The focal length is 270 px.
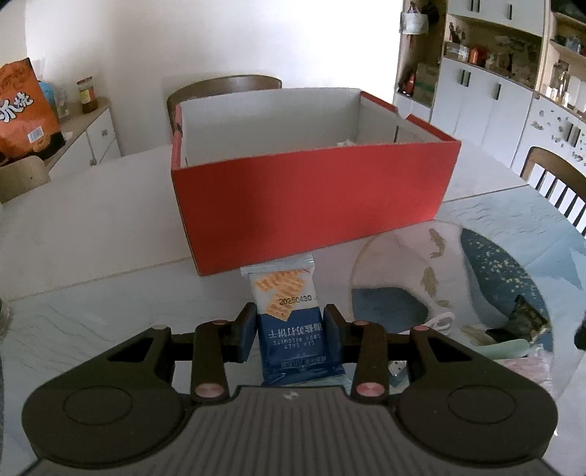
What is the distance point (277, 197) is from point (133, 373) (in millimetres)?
166

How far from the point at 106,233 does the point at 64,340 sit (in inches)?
5.73

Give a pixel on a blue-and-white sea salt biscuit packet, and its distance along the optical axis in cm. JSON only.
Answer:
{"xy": [289, 315], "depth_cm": 14.7}

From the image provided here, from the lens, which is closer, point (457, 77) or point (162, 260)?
point (162, 260)

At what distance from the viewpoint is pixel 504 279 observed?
0.785 ft

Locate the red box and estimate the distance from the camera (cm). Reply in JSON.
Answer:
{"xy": [311, 190], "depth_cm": 21.3}

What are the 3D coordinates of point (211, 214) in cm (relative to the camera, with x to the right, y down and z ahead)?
(-5.9, -2.3, 19.7)

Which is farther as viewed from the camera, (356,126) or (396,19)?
(396,19)

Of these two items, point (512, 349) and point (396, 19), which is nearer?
point (512, 349)

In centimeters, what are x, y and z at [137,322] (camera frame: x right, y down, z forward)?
(-13.0, 6.6, 20.0)

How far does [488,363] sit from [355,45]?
1.308m

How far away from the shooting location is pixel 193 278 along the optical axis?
0.238 m

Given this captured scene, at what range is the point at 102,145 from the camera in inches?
28.51

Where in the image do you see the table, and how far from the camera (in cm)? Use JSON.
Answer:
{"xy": [92, 227], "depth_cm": 28.7}

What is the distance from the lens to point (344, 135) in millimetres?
418

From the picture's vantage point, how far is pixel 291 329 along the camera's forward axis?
142mm

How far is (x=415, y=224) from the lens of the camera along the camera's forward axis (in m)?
0.303

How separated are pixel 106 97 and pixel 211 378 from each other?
1.172 m

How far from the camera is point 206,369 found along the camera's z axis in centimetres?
6.9

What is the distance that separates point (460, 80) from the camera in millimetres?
1742
